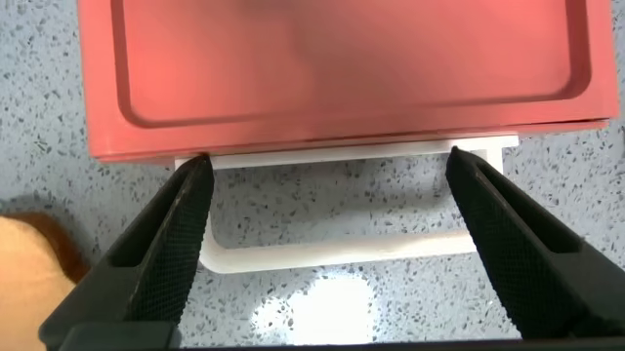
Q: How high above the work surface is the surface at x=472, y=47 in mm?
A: ~76 mm
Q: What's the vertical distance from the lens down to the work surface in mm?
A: ~189 mm
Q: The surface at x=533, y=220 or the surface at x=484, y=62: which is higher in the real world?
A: the surface at x=533, y=220
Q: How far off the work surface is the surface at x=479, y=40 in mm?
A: ~76 mm
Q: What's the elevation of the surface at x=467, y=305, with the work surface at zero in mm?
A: ~0 mm
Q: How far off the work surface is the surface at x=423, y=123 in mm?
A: ~78 mm
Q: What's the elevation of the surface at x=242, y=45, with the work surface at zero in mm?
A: ~74 mm
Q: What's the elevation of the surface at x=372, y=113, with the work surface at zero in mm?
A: ~76 mm
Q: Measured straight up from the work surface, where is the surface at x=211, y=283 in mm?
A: ~0 mm
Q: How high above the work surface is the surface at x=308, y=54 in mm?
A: ~74 mm
